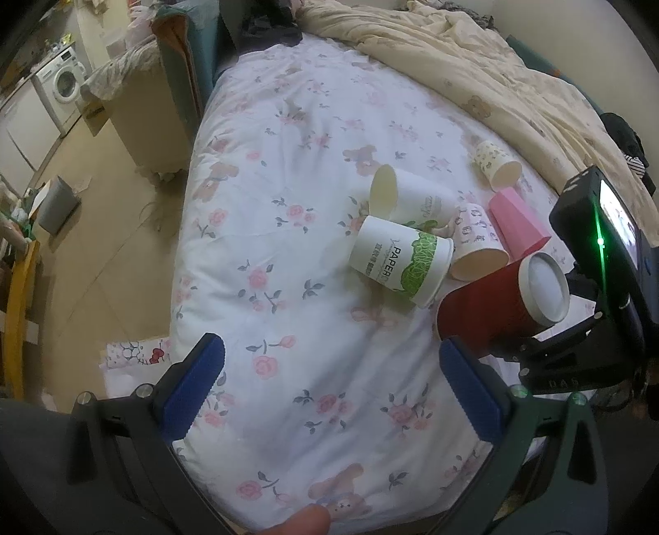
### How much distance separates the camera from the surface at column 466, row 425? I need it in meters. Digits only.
0.188

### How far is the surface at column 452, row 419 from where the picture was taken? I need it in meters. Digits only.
0.193

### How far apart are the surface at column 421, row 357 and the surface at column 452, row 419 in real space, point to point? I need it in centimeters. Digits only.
7.5

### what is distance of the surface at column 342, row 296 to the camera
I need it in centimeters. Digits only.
24.0

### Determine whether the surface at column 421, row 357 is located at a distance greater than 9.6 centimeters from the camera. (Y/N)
Y.

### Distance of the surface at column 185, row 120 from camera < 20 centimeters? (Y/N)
N.

